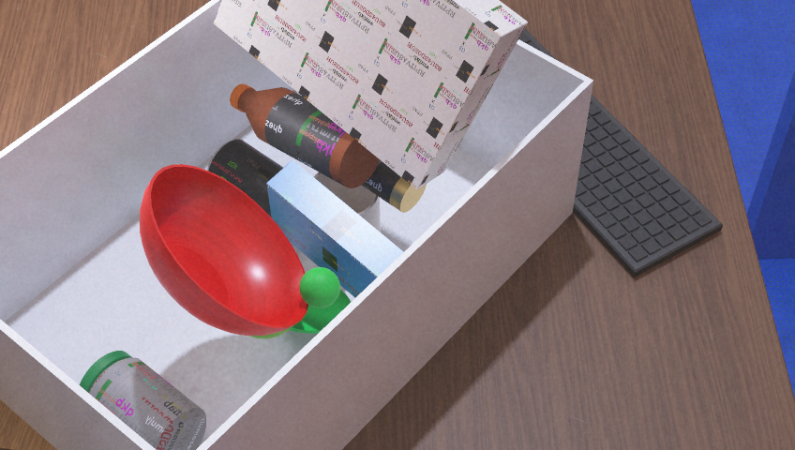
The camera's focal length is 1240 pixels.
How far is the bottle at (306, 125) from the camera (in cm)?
133.2
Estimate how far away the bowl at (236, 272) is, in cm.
118.4
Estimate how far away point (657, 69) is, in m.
1.626
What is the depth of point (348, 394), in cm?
121.8
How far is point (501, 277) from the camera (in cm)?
139.4
